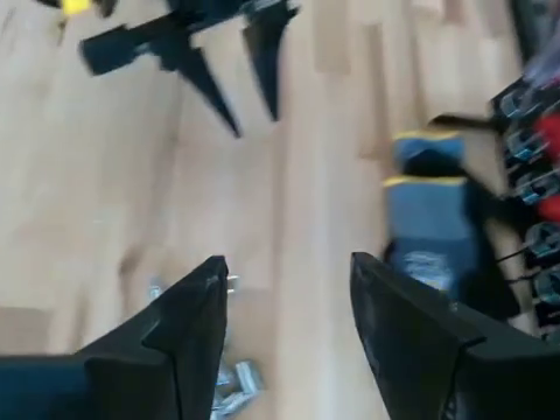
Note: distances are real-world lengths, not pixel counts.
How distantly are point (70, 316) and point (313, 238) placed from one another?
0.218 meters

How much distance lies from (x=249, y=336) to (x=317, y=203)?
140 mm

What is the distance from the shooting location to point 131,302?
303 mm

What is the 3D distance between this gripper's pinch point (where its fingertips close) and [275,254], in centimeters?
23.8

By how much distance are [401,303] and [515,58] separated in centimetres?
54.7

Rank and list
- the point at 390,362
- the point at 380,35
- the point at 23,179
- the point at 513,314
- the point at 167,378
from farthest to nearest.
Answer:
1. the point at 380,35
2. the point at 513,314
3. the point at 23,179
4. the point at 390,362
5. the point at 167,378

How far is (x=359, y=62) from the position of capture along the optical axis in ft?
1.448

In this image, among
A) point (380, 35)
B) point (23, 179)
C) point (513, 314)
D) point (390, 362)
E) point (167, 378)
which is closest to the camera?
point (167, 378)

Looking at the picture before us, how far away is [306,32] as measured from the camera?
437 mm

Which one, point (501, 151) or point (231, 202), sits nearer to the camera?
point (231, 202)

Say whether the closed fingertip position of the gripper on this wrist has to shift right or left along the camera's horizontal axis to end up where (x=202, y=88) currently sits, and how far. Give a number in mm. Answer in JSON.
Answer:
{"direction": "left", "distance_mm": 56}

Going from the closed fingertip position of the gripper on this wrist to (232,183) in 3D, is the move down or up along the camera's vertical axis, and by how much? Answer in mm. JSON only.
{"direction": "up", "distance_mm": 43}

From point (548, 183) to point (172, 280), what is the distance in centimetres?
32.3

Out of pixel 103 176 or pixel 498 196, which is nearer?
pixel 103 176

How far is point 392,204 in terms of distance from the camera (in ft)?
1.225

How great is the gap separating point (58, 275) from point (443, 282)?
0.332 meters

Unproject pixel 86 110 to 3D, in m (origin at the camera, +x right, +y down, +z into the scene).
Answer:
(-0.184, -0.095, 0.345)

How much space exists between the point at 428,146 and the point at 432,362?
36.3cm

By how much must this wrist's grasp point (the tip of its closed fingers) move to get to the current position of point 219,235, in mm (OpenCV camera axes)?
(-57, 5, 229)

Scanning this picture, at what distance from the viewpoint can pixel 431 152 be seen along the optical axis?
397 mm

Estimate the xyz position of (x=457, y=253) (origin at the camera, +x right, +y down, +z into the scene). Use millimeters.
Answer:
(163, 40, 362)

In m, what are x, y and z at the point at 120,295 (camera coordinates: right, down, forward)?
(-0.132, 0.071, 0.303)

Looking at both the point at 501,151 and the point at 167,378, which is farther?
the point at 501,151

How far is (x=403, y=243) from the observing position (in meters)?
0.362

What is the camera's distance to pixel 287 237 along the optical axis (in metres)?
0.354

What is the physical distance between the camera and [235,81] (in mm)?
394

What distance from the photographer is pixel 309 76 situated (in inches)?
16.47
